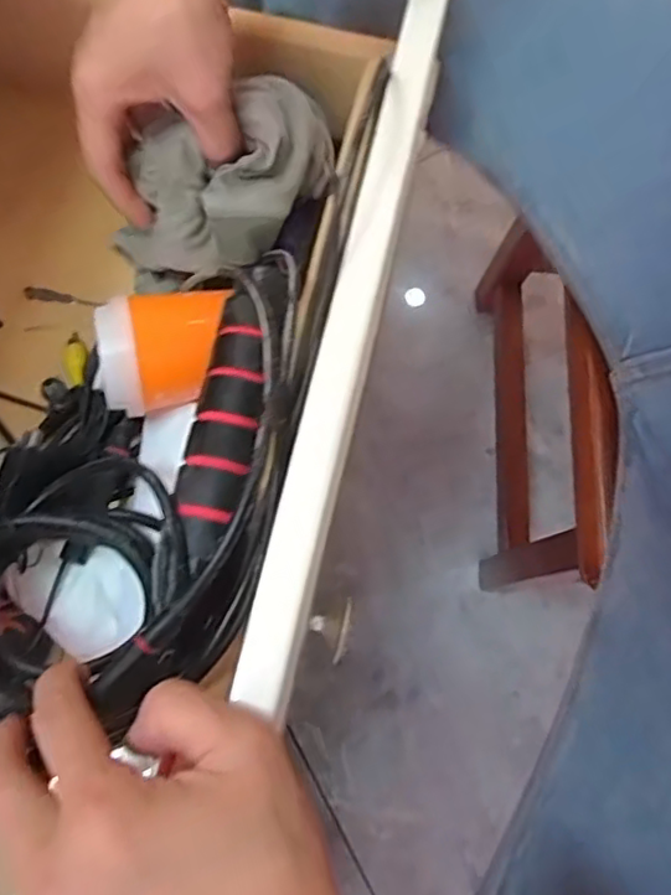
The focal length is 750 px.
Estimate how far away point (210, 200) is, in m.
0.350
